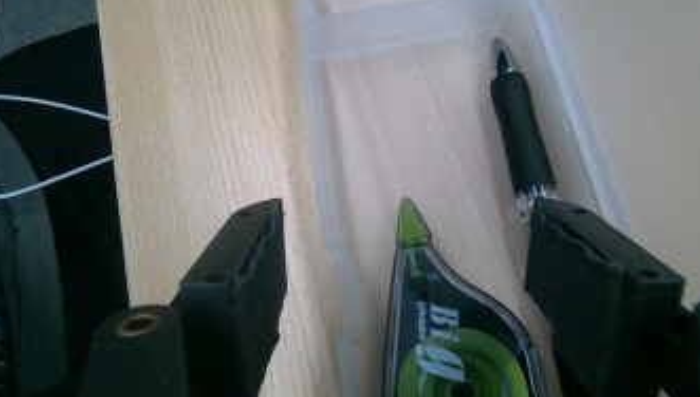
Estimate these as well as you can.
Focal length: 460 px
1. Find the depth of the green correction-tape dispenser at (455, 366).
10.8 cm, roughly.
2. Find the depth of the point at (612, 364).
6.9 cm, roughly.
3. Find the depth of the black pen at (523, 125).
13.4 cm, roughly.
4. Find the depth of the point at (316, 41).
16.5 cm, roughly.
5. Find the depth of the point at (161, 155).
15.7 cm, roughly.
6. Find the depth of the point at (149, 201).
15.2 cm, roughly.
